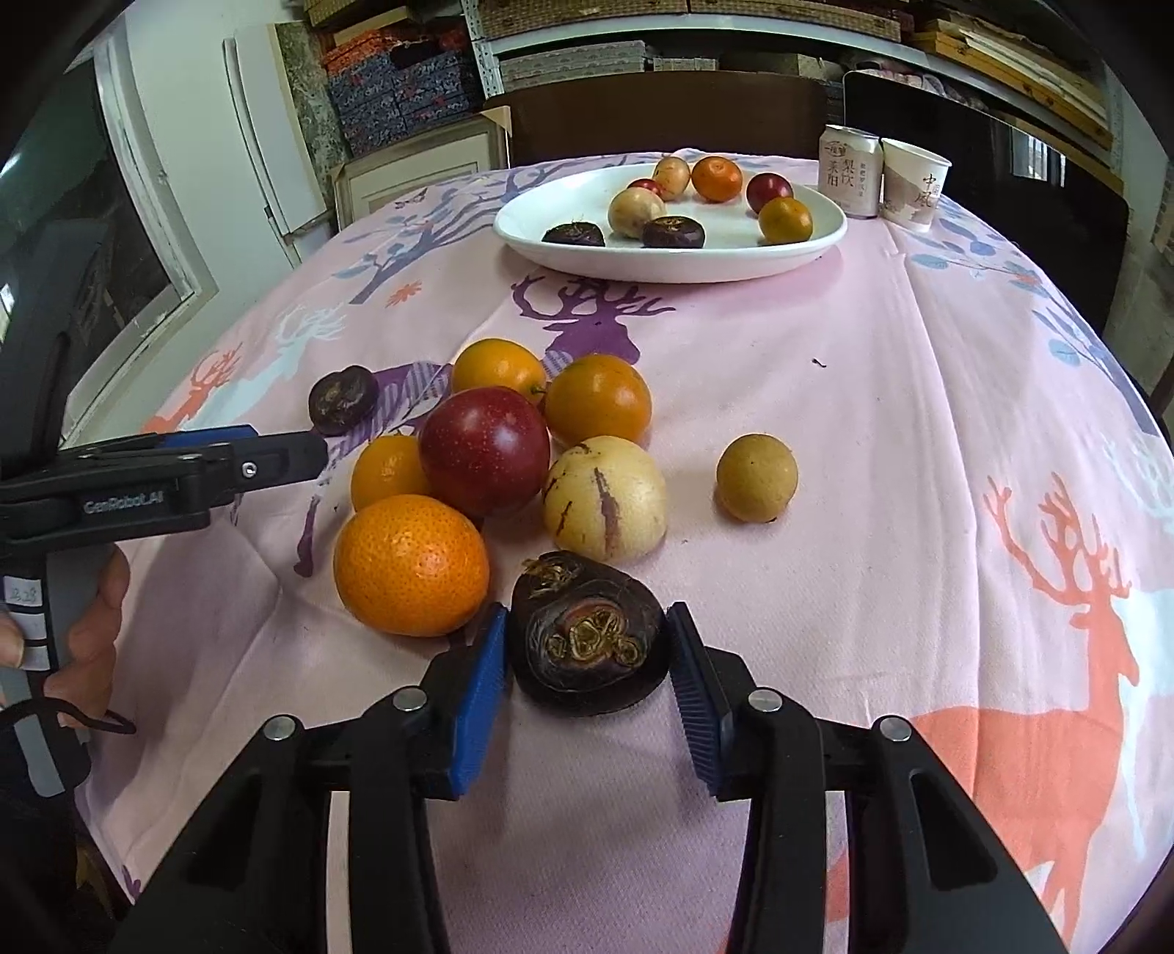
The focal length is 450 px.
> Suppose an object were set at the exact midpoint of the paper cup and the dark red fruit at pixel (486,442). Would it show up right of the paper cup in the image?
No.
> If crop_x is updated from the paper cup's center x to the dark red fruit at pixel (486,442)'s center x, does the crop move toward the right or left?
Left.
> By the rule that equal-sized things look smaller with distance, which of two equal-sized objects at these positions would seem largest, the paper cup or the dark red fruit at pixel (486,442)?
The dark red fruit.
